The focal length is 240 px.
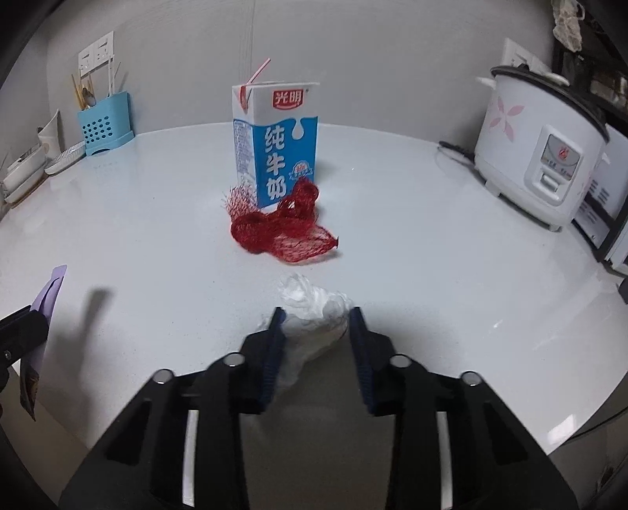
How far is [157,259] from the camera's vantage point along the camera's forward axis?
157mm

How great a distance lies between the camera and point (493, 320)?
140 mm

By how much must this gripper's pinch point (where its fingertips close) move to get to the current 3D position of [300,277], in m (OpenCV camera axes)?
(-0.013, -0.023, 0.017)

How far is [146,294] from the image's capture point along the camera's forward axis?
0.133m

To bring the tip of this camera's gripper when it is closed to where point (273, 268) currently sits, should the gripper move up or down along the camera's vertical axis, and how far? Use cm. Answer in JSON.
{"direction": "up", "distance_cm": 2.8}

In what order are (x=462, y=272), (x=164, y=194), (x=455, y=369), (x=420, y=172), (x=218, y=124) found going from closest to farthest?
(x=455, y=369) < (x=462, y=272) < (x=164, y=194) < (x=420, y=172) < (x=218, y=124)

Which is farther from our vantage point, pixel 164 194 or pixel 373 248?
pixel 164 194

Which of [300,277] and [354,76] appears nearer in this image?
[300,277]

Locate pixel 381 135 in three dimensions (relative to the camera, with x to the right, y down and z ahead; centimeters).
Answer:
(12.1, -23.4, 42.1)

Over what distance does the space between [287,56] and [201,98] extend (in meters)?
0.201

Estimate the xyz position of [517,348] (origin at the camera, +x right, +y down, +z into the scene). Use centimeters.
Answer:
(14.4, 6.7, 12.3)

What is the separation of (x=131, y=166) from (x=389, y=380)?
17.33 inches

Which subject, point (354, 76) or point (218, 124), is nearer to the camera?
point (354, 76)

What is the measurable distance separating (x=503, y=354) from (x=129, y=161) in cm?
54.8

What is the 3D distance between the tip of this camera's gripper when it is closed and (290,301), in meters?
0.021

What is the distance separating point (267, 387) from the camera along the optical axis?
6.9 centimetres

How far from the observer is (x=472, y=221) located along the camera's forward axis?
23.4 cm

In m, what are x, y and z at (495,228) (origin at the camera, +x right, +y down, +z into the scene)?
(0.210, -0.033, 0.231)

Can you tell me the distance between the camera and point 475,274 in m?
0.173

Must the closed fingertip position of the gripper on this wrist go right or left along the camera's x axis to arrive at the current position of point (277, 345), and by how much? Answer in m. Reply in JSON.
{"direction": "left", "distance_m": 0.018}

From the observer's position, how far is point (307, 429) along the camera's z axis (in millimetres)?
92

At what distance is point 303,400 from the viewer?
0.336 feet

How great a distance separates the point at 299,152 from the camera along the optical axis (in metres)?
0.200

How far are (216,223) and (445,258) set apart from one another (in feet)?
0.640

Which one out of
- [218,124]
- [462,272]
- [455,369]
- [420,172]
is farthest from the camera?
[218,124]

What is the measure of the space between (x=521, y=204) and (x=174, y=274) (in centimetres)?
42.6

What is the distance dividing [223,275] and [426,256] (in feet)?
0.507
